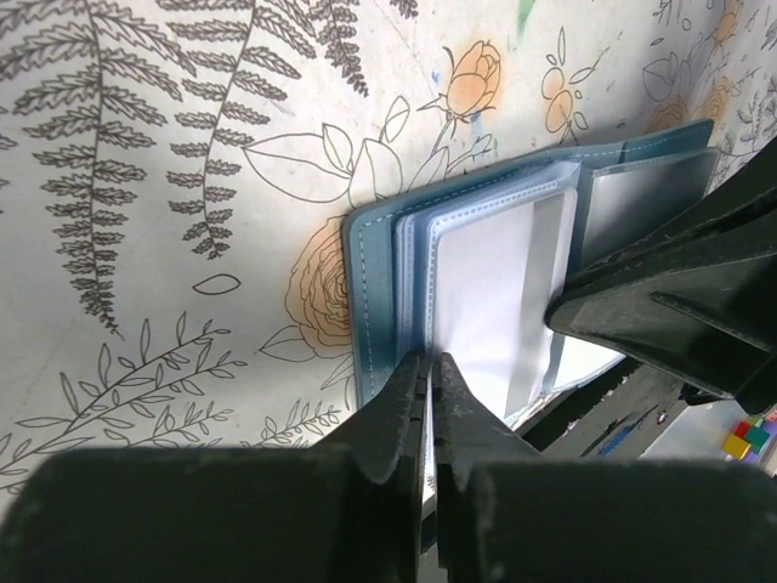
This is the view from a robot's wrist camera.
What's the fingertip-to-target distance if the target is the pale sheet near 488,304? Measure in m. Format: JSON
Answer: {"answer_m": 0.024}
